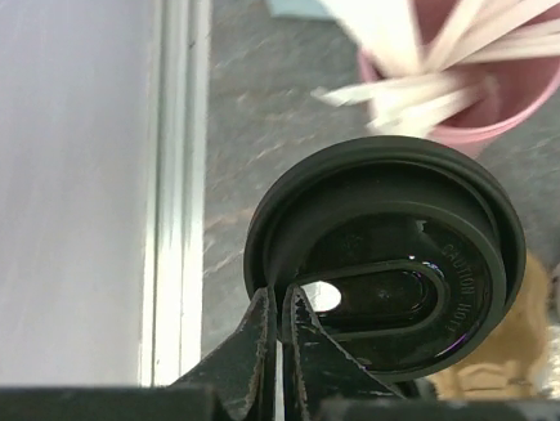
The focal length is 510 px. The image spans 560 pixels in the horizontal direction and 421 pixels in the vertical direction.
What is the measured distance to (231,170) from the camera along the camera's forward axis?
0.44 meters

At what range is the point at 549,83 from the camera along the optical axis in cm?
25.4

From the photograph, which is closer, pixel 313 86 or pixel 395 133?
pixel 395 133

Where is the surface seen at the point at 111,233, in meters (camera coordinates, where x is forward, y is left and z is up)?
(0.433, 0.144, -0.020)

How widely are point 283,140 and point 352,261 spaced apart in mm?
300

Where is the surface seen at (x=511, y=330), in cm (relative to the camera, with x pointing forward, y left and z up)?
(36.3, -17.0, -8.8)

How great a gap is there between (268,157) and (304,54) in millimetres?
93

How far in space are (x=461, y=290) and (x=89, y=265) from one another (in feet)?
1.08

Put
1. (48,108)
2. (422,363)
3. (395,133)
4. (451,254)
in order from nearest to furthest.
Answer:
(451,254) < (422,363) < (395,133) < (48,108)

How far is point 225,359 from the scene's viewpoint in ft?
0.29

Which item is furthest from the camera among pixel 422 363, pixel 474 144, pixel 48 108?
pixel 48 108

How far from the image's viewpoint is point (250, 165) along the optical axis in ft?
1.45

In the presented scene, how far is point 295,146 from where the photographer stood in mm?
435

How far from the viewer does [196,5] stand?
466 millimetres

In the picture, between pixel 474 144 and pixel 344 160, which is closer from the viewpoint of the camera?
pixel 344 160

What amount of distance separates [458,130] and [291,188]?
0.16 m

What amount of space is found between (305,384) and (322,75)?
386 millimetres

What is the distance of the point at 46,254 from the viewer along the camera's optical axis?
0.35 m

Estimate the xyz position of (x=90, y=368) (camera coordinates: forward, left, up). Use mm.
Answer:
(404, 153, -128)

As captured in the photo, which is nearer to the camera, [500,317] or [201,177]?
[500,317]

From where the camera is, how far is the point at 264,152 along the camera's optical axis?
0.44 metres

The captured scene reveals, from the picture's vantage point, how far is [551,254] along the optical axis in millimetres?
392

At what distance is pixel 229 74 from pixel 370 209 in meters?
0.34
